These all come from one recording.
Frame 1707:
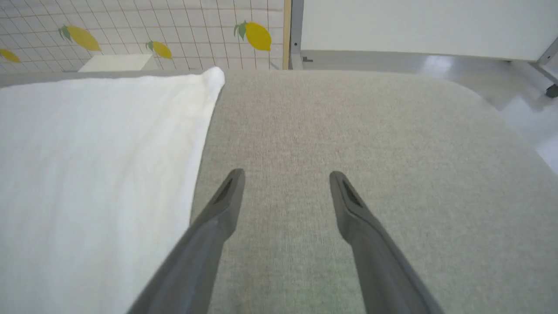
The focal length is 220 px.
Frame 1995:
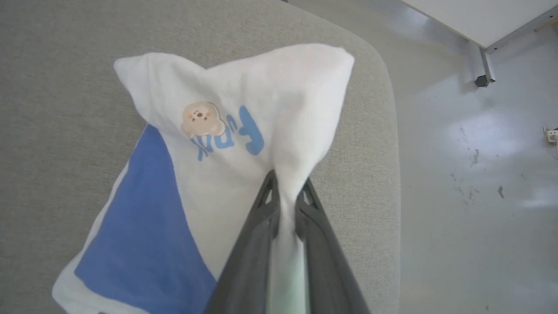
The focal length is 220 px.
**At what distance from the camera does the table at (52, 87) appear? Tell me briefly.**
16.7 cm.

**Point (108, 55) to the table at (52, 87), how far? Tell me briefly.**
Somewhere around 5.2 cm.

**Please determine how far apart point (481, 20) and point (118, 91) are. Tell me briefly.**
roughly 135.2 cm

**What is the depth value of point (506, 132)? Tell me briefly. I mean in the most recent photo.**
99.0 cm or so.

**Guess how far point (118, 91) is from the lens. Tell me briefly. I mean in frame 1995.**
Close to 18.4 cm.

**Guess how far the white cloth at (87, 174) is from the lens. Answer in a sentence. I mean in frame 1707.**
I'd say 16.3 cm.

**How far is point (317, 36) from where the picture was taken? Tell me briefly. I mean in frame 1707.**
85.8 cm or so.

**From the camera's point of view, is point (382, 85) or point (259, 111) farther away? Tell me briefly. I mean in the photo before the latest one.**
Point (382, 85), I'd say.

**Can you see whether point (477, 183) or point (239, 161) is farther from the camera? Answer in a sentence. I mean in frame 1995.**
It's point (477, 183).

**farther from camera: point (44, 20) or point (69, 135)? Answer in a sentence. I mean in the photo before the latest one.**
Point (44, 20), it's more distant.

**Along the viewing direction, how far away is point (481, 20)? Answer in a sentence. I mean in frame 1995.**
It's about 88.2 cm away.

